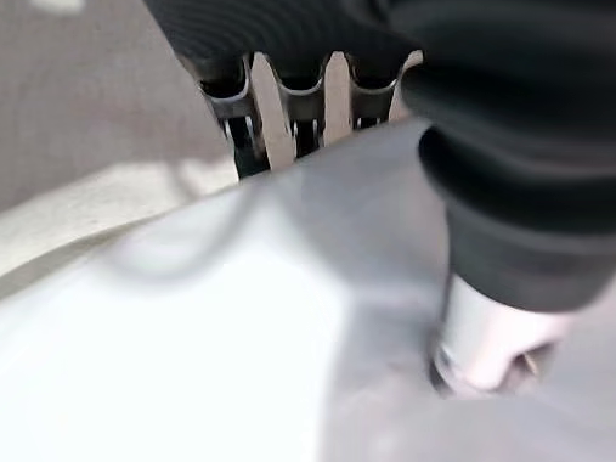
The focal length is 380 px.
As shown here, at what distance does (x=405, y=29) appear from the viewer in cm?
7.1

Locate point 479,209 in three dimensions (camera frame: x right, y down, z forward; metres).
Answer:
(0.033, -0.004, 0.074)

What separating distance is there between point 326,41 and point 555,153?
5.4cm

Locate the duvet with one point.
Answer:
[154, 413]

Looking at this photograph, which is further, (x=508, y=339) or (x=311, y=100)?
(x=311, y=100)

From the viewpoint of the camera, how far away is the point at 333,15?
0.081 meters

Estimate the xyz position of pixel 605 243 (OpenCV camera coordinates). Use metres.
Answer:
(0.063, 0.003, 0.081)

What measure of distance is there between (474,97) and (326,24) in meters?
0.036

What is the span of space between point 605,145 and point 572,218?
0.022 meters

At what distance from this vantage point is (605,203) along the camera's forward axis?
0.079m

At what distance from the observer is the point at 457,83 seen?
6.7 cm

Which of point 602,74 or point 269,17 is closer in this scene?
point 602,74

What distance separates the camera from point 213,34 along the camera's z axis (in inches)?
3.64

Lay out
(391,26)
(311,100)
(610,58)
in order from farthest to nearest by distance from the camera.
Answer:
(311,100)
(391,26)
(610,58)

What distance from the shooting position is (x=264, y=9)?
82mm

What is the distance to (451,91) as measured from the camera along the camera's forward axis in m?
0.068

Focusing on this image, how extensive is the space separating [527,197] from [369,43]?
49 millimetres

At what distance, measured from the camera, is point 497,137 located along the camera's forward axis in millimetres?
64
